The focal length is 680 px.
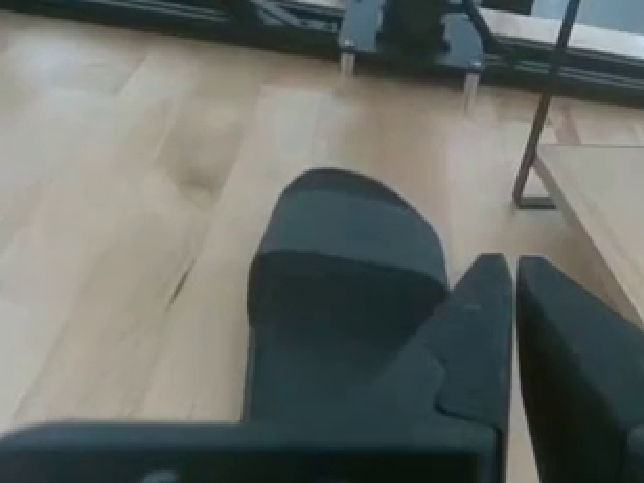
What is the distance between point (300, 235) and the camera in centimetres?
30.9

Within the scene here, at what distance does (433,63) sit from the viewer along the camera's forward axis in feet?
1.85

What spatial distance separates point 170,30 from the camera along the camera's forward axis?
586 mm

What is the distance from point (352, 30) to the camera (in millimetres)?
580

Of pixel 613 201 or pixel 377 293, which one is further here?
pixel 613 201

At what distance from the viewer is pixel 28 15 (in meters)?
0.59

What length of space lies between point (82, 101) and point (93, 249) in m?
0.16

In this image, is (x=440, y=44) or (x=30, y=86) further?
(x=440, y=44)

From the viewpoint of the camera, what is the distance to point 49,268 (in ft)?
1.21

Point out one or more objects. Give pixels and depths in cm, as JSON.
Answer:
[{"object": "black slide", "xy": [333, 310], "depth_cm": 30.0}]

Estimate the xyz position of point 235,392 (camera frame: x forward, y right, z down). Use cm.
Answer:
(31.9, -3.6, 6.6)

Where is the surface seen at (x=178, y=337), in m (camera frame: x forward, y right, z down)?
(0.340, -0.065, 0.044)

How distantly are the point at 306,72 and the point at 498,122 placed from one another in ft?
0.54

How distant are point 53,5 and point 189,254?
32.1 centimetres

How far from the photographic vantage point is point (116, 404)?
310 millimetres

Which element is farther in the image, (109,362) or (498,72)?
(498,72)

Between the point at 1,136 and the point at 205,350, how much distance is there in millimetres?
218

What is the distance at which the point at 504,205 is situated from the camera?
44.3 centimetres
